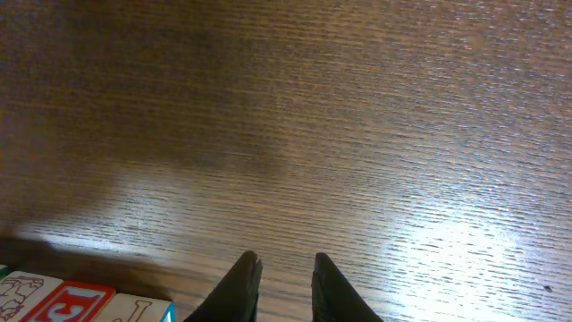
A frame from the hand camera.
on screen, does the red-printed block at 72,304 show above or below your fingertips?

Below.

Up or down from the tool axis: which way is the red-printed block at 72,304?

Down.

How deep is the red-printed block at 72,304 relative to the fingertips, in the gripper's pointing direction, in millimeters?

26 millimeters forward.

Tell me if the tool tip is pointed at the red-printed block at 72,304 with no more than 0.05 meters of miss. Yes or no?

No.

